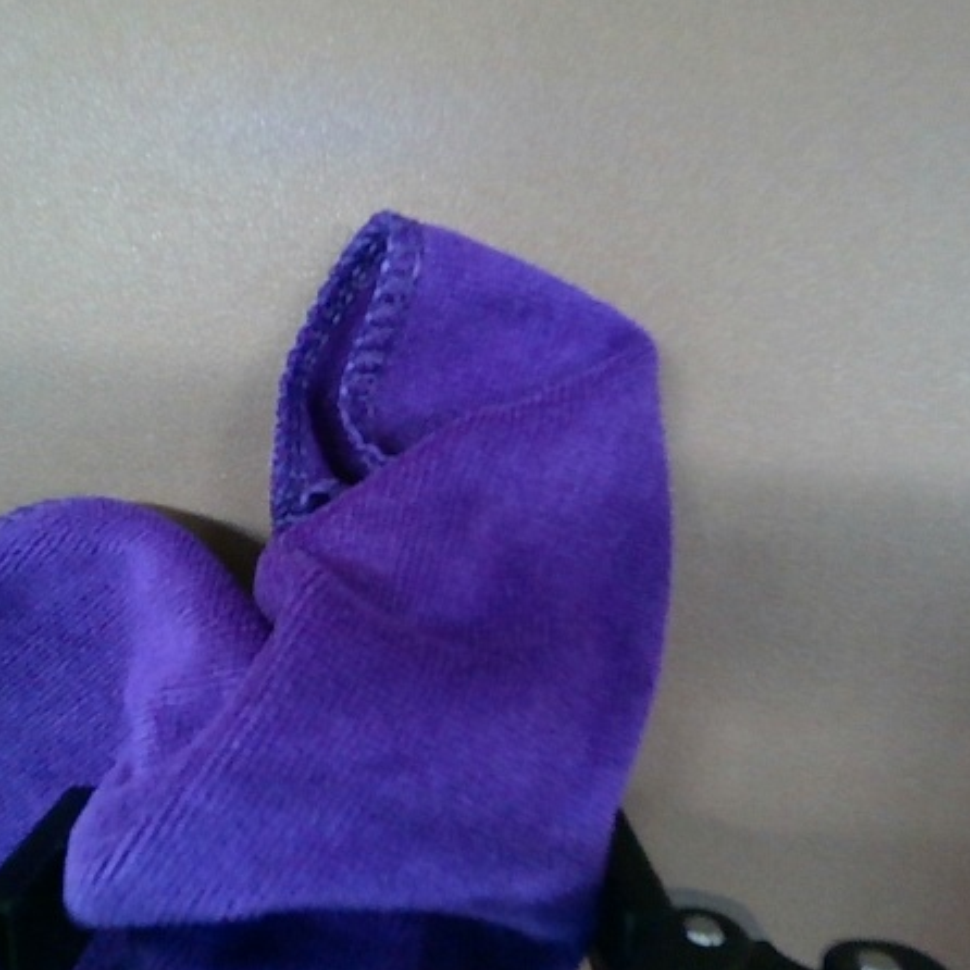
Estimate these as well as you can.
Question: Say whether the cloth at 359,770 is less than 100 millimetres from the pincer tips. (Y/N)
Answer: Y.

